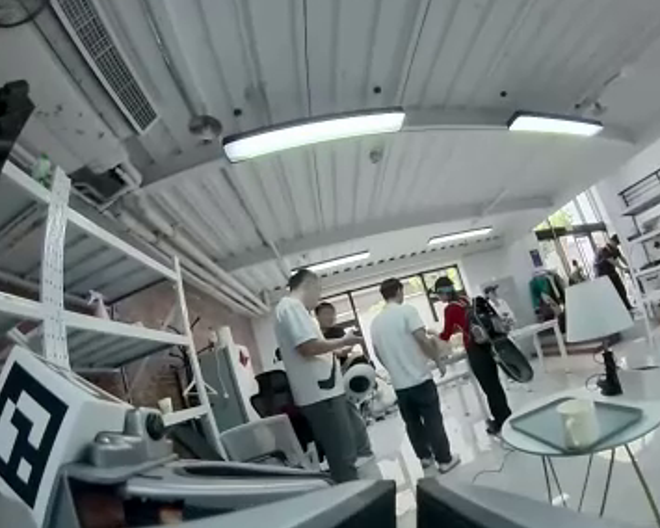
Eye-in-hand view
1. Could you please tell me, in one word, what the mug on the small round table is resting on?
Tray
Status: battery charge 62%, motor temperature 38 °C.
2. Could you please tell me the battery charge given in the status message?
62%
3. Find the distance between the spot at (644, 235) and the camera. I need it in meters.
2.15
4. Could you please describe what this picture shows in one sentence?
A tilted, wide-angle view of a bright indoor space shows several people standing around, with white shelving on the left and a small round table holding a tray, a mug and a lamp on the right.
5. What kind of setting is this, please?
A bright indoor workspace or showroom
